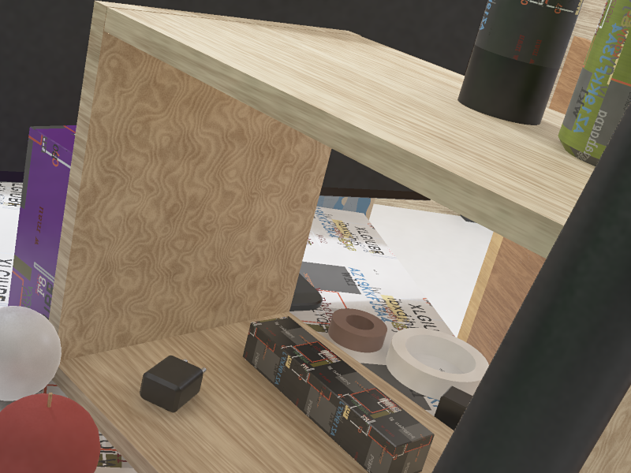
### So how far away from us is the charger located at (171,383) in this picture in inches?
26.3 inches

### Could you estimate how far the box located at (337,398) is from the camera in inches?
27.0 inches

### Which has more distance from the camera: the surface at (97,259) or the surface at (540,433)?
the surface at (97,259)

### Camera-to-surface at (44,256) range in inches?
27.6 inches

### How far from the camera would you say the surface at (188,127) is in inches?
27.3 inches

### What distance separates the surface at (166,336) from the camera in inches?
30.7 inches

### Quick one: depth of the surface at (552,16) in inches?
21.2 inches

